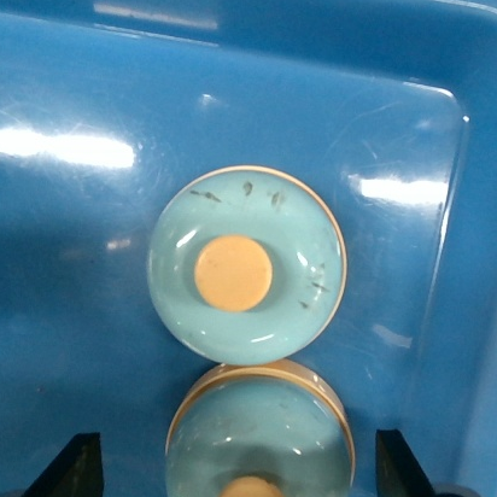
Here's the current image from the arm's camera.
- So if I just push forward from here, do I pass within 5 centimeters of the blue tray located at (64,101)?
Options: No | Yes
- No
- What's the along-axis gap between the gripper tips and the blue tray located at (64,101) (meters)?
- 0.011 meters
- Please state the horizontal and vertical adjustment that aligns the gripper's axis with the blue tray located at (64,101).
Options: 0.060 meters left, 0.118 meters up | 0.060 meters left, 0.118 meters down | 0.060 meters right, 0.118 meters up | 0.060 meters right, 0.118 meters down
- 0.060 meters left, 0.118 meters up
